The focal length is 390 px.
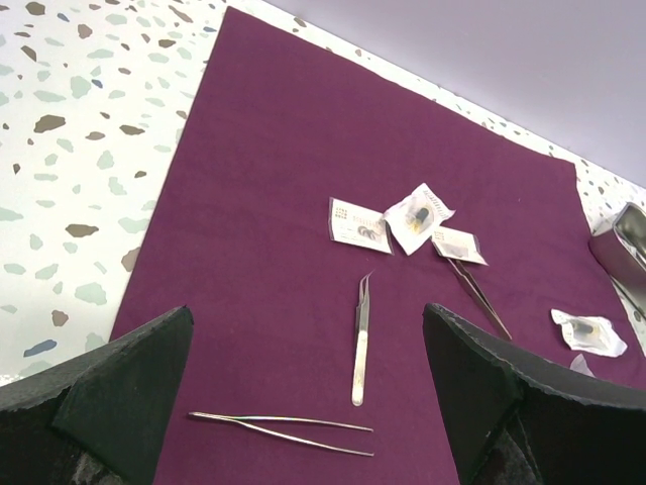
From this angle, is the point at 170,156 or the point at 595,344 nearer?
the point at 170,156

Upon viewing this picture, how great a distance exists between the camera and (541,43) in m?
0.586

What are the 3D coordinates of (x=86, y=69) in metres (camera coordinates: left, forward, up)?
(0.218, 0.348, 0.158)

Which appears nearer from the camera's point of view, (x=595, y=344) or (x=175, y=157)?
(x=175, y=157)

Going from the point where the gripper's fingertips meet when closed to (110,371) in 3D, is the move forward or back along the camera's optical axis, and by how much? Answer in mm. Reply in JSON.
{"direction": "back", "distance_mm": 58}

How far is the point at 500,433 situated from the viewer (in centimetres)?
8.6

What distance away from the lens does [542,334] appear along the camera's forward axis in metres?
0.436

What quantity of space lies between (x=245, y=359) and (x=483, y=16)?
56.5 centimetres

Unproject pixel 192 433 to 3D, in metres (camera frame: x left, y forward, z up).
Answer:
(0.085, 0.242, -0.117)

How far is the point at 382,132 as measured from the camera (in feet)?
1.622

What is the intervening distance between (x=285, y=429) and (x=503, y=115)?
648mm

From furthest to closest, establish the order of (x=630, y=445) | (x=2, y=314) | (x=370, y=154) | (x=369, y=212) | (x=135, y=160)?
(x=370, y=154)
(x=369, y=212)
(x=135, y=160)
(x=2, y=314)
(x=630, y=445)

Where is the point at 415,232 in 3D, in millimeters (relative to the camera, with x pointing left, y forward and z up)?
(-92, 421, 14)

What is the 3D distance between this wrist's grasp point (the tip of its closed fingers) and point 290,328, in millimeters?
166

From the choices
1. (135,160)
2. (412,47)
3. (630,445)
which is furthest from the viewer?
(412,47)

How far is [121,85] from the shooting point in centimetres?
35.6

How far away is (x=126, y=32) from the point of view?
391 mm

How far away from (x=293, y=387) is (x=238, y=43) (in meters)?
0.389

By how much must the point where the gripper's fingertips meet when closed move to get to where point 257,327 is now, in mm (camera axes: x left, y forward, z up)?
(46, 148, -37)

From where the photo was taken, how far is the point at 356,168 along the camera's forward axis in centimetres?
43.9

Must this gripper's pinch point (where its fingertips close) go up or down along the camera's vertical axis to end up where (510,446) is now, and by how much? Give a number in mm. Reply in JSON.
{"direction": "down", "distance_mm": 17}

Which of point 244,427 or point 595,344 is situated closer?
point 244,427

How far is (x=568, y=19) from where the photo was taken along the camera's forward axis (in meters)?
0.556

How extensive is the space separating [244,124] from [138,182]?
0.128 meters

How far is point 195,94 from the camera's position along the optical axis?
39.0cm

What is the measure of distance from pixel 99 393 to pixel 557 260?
22.45 inches

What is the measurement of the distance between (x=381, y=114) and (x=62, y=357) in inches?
17.07
